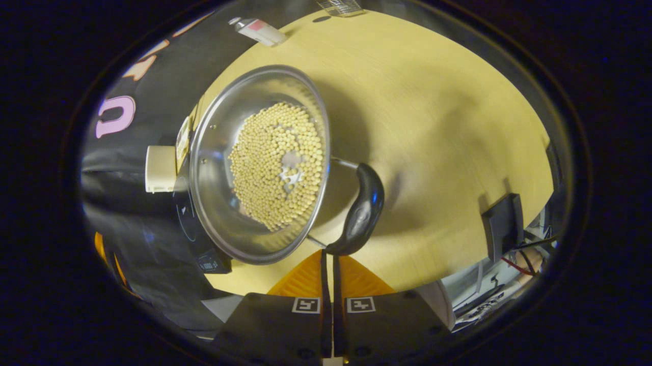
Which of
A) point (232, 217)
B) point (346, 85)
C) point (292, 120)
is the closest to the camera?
point (346, 85)

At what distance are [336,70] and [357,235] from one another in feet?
0.801

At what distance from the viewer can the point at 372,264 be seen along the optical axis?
0.176 meters

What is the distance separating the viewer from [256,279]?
29.2 centimetres

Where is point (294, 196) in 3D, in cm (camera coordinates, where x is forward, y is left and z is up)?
(21.5, 4.3, -1.4)

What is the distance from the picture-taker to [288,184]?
8.87 inches

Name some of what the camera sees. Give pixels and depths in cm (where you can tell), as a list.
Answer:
- steel pot [214,168]: 25.0 cm
- black induction cooktop [196,237]: 29.6 cm
- black side handle [360,210]
- wooden table [433,127]: 14.0 cm
- black block [501,226]

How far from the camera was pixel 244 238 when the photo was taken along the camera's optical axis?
0.687 feet

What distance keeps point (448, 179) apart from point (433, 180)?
0.018 m

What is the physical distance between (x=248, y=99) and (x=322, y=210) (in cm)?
22.4

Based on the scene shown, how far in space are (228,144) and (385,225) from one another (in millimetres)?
297

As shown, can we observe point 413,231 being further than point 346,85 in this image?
No

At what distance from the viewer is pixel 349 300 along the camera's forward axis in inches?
2.46

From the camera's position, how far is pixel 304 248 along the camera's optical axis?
221 mm

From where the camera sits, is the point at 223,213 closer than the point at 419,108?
No

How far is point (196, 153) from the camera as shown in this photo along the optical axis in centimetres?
21.1

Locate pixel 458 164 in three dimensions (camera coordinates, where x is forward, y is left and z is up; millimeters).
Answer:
(131, -140, 27)

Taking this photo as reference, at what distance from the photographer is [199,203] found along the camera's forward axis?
21.3 cm
